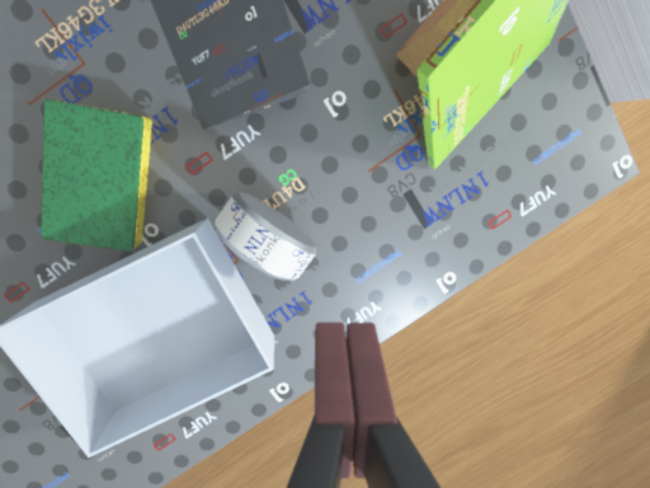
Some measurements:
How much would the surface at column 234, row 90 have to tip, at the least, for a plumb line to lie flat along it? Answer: About 54 degrees
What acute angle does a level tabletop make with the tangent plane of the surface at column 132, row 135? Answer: About 0 degrees
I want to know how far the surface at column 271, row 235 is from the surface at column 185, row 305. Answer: About 5.8 inches
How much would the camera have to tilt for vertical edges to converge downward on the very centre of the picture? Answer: About 16 degrees
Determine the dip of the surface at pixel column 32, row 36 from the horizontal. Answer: About 0 degrees
